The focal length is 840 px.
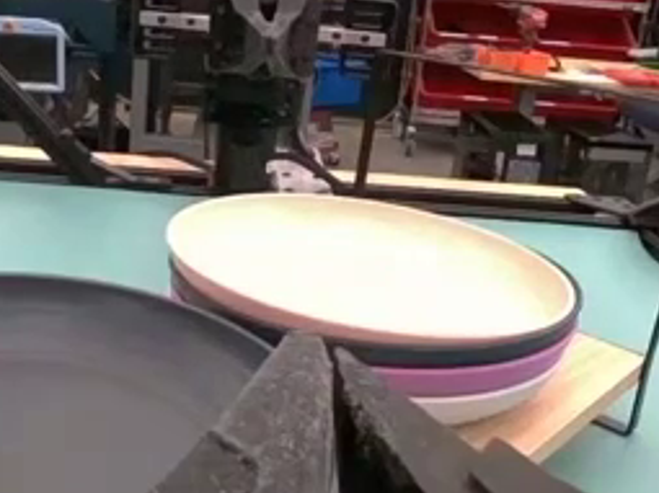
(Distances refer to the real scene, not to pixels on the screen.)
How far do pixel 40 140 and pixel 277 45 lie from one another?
0.265 meters

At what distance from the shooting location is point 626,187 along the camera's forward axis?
3.007m

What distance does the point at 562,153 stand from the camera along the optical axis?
296.3 centimetres

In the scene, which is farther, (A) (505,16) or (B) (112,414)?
(A) (505,16)

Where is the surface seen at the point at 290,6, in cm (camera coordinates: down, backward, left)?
(-16.8, -58.3, 2.9)

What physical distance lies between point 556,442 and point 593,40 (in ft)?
13.674

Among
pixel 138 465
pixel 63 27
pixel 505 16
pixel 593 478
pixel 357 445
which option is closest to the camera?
pixel 357 445

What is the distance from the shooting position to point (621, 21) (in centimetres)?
421.9

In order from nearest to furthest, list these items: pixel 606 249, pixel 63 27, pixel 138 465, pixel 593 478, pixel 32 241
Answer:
pixel 138 465
pixel 593 478
pixel 32 241
pixel 606 249
pixel 63 27

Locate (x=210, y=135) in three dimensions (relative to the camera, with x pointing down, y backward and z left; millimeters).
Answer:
(-103, -767, 112)

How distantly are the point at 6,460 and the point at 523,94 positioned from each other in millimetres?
3090

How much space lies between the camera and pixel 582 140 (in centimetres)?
295.2

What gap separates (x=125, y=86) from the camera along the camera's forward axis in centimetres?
290.1

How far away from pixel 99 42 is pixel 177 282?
245.5 cm

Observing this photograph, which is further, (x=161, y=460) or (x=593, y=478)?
(x=593, y=478)

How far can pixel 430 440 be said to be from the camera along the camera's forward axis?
3.01 inches

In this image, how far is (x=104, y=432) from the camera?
29.6 cm

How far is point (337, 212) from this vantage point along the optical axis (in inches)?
19.34

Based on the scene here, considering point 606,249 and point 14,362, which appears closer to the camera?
point 14,362

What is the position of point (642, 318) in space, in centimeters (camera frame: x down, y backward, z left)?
(5.0, -61.7, -21.6)

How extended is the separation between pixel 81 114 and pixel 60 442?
2.782m

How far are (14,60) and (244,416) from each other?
2.722 meters

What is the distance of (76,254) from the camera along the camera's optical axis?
594mm
